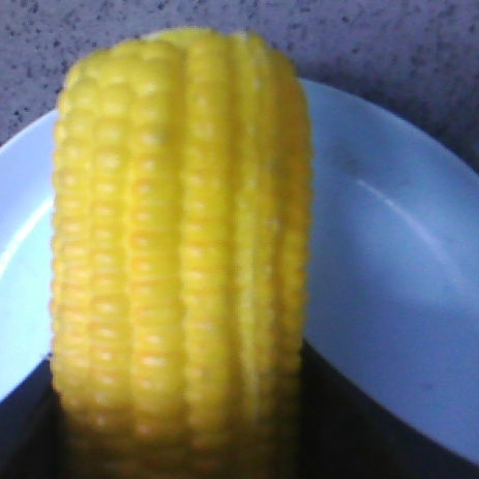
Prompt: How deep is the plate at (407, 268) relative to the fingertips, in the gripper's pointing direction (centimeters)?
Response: 2.5 cm from the fingertips.

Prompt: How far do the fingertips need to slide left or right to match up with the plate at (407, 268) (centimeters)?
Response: Looks like 5.9 cm right.

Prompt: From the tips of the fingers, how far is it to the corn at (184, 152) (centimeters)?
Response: 5.5 cm away.

